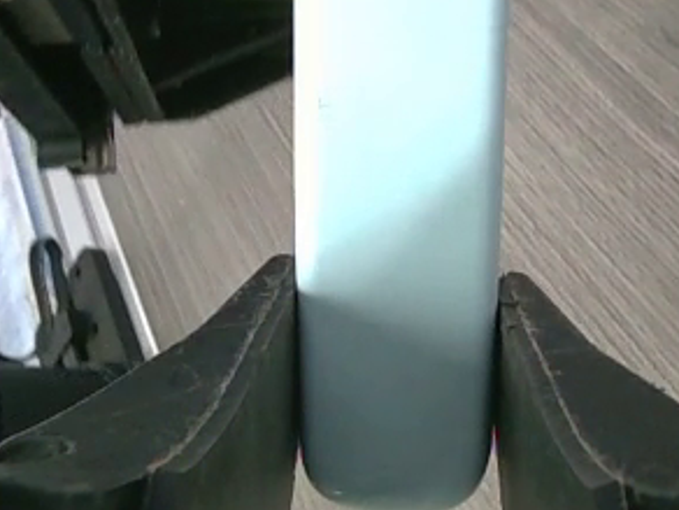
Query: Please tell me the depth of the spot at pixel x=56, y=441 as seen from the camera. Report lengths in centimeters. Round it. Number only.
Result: 8
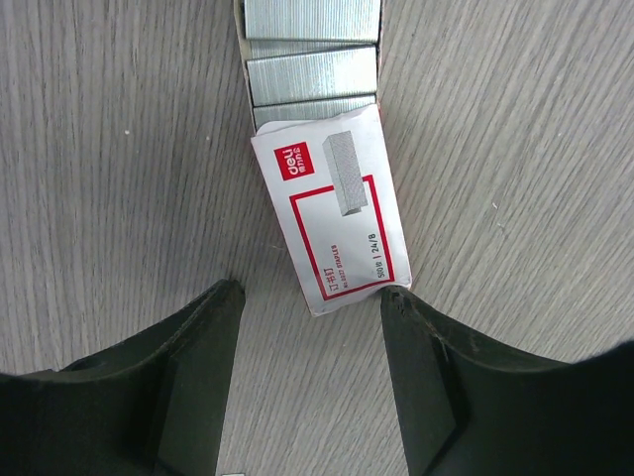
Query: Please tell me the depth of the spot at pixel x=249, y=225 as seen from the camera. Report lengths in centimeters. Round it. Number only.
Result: 14
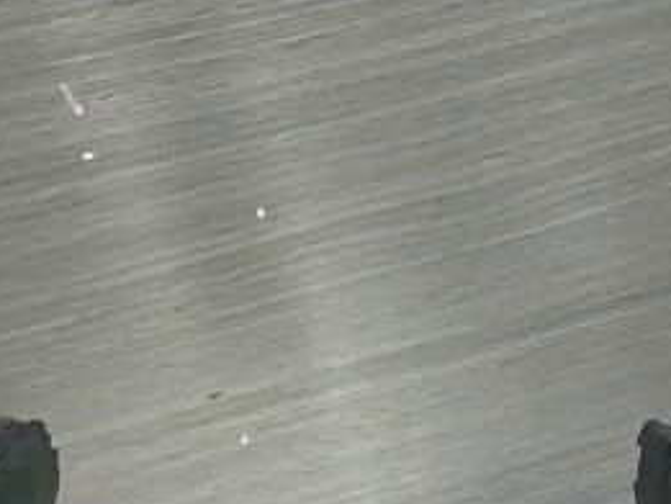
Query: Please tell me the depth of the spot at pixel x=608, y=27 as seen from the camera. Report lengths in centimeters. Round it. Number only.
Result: 34
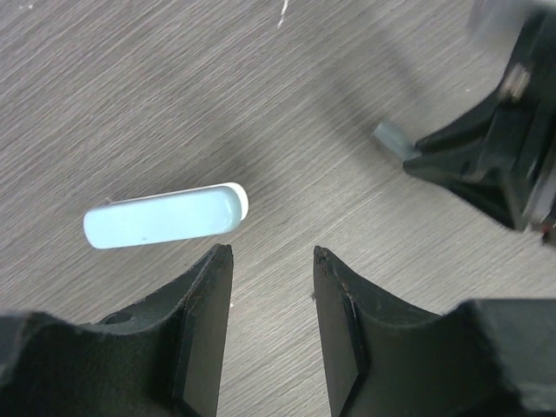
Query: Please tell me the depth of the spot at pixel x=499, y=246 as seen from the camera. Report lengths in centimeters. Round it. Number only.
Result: 27
